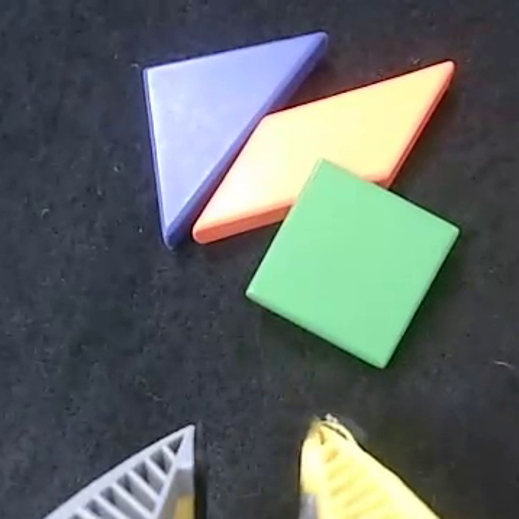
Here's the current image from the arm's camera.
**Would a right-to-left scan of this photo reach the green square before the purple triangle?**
yes

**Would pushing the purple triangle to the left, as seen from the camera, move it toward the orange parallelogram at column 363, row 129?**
no

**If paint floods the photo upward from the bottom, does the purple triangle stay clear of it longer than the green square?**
yes

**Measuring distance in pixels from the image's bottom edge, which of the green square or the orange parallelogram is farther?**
the orange parallelogram

